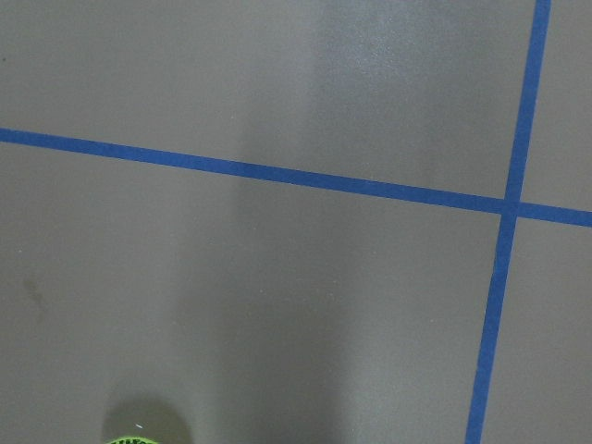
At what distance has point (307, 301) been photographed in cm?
29.9

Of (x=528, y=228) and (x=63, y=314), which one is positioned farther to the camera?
(x=63, y=314)

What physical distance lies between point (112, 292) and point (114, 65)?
0.167 metres

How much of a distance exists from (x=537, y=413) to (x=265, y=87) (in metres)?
0.289

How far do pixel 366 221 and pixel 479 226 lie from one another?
0.247ft

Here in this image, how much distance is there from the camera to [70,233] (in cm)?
31.6

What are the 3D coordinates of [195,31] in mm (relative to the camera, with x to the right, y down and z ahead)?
(-73, -136, 307)

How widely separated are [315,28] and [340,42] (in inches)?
0.80

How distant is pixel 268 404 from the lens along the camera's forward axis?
0.989ft

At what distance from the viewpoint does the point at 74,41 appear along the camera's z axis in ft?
1.038

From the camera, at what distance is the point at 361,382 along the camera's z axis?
0.296 m

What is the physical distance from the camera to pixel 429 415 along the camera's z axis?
0.291 meters

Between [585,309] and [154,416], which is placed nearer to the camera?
[585,309]

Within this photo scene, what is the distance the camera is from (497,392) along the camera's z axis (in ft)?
0.940

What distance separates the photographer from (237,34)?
0.999 feet

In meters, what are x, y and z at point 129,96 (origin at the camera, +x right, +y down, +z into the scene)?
(-0.122, -0.091, 0.312)

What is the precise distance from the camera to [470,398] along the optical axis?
288 millimetres

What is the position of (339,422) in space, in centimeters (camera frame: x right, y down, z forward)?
(3.0, 14.1, 29.7)

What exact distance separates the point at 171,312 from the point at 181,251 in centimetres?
4.5

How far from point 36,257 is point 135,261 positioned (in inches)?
3.05
